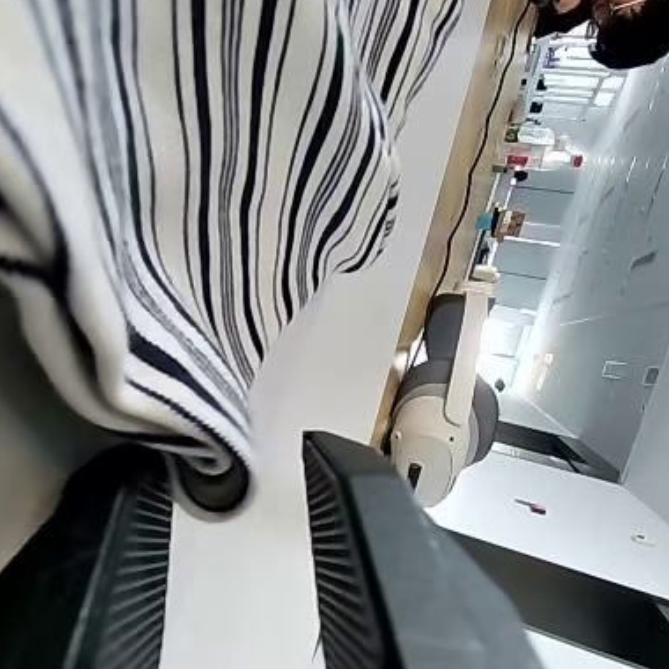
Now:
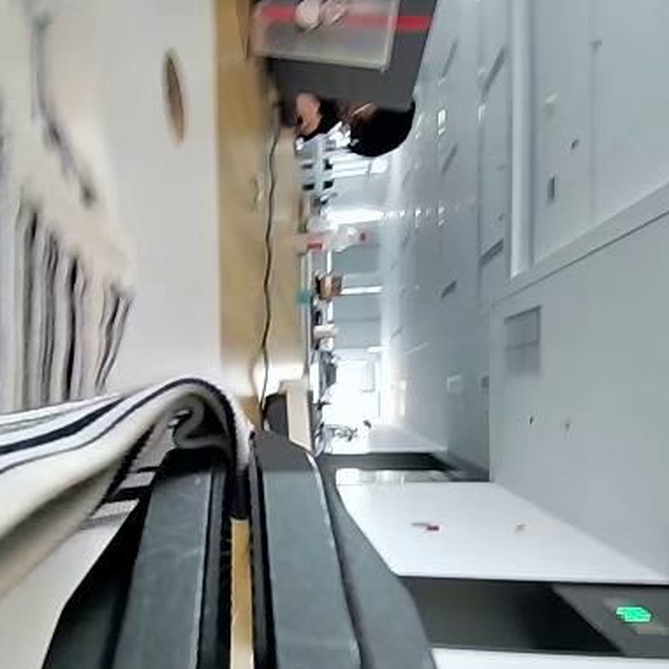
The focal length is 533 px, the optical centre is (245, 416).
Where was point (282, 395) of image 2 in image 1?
[459, 297]
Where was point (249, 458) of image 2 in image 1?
on the gripper
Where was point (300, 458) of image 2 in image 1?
on the gripper
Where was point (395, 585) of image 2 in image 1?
on the gripper
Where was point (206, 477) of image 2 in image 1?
on the gripper
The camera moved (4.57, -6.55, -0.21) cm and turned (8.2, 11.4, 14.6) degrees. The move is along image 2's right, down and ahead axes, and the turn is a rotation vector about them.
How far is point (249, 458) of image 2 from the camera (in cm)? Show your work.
In image 1: it moves with the camera, so can't triangulate
Estimated depth ≈ 8.7 cm
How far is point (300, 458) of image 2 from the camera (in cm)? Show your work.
In image 1: it moves with the camera, so can't triangulate
Estimated depth ≈ 8.1 cm
